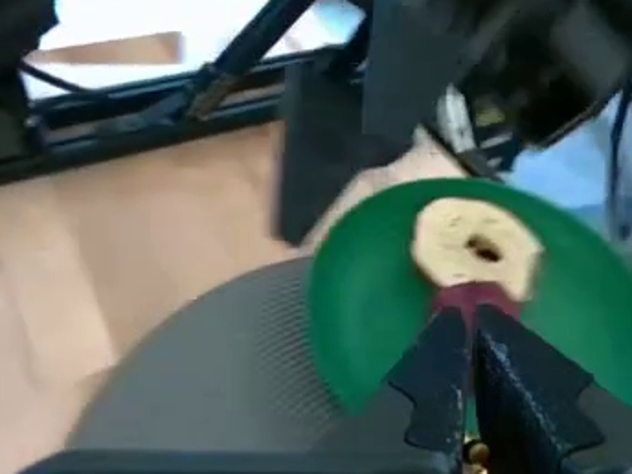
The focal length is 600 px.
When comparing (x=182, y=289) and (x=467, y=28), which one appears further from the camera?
(x=182, y=289)

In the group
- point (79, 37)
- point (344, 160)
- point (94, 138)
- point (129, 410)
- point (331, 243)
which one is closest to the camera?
point (344, 160)

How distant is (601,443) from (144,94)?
0.54m

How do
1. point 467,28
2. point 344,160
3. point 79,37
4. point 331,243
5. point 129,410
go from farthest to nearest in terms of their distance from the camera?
point 79,37, point 331,243, point 129,410, point 344,160, point 467,28

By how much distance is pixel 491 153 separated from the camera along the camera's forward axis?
558mm

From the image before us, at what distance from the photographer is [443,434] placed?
0.199 ft

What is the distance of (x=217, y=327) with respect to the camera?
41.4cm

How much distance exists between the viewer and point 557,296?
443 mm

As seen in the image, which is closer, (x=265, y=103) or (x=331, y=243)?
(x=331, y=243)

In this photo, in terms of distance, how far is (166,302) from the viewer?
1.415 feet

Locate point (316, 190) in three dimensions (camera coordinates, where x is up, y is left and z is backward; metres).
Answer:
(0.018, -0.001, -0.229)

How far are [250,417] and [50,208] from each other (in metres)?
0.23

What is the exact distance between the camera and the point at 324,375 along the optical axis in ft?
1.29

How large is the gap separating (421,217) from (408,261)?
0.04 metres

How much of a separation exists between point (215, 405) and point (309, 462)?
0.36 metres

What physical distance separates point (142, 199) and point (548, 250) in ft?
1.07

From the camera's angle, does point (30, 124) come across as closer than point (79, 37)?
Yes

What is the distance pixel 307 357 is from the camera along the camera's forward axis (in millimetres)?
403

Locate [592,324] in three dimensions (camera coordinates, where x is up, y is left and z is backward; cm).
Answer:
(-6.7, -21.0, -42.6)

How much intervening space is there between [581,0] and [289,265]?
31.7cm

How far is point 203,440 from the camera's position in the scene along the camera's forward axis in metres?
0.36

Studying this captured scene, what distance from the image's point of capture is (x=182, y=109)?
21.05 inches

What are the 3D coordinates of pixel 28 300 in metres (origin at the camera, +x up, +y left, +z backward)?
(-0.041, 0.186, -0.424)
